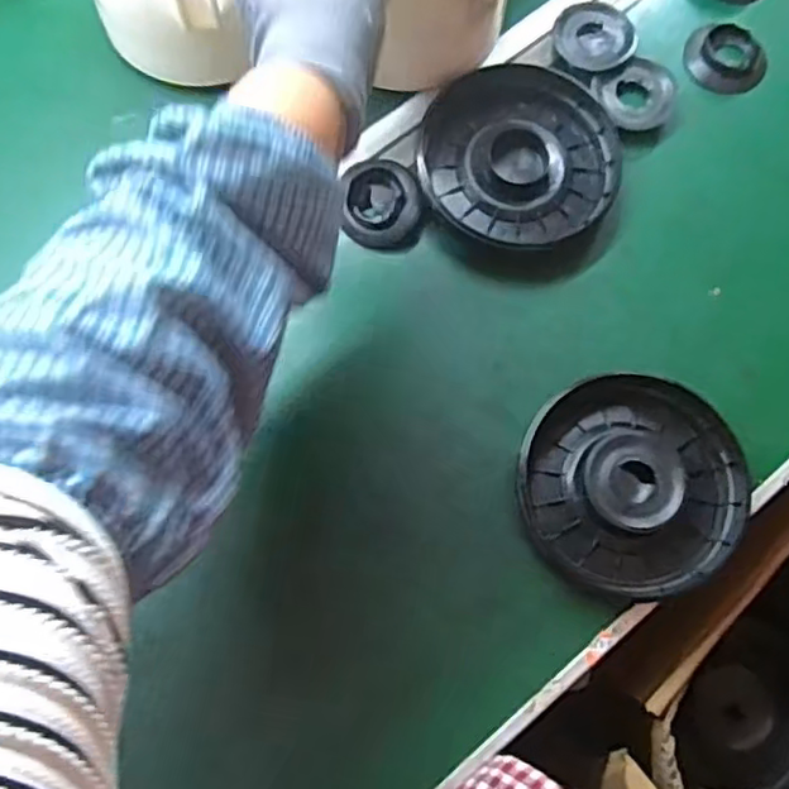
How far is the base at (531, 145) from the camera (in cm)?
56.8
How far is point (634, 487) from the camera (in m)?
0.488
